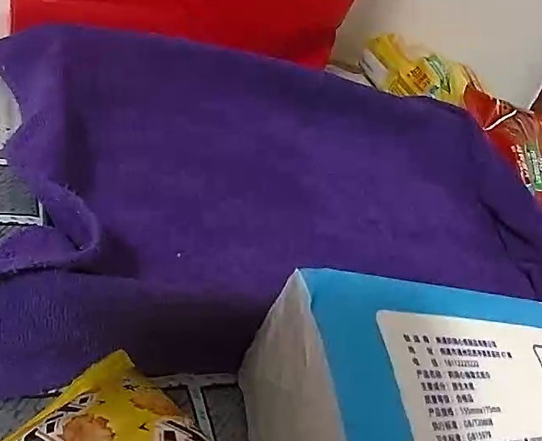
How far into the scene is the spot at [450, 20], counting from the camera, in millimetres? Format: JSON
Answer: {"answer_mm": 540}
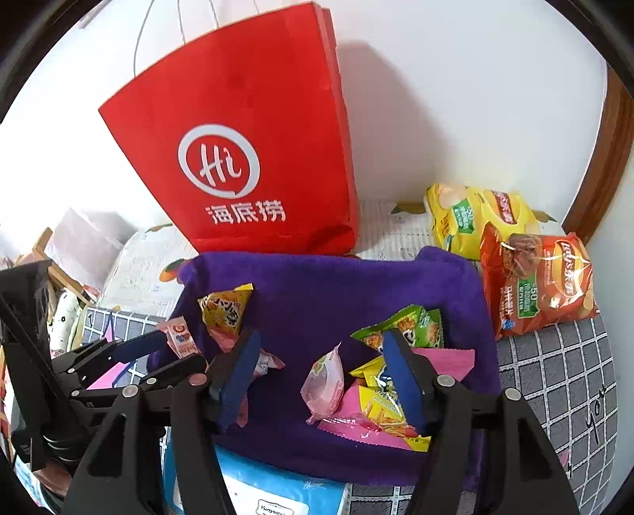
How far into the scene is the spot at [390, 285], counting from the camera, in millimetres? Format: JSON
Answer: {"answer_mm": 246}
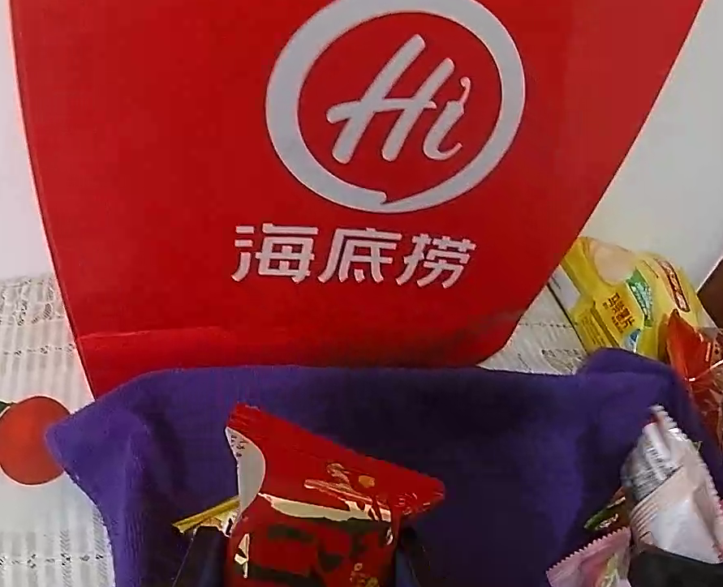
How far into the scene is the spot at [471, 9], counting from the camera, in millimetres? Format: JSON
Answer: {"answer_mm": 129}
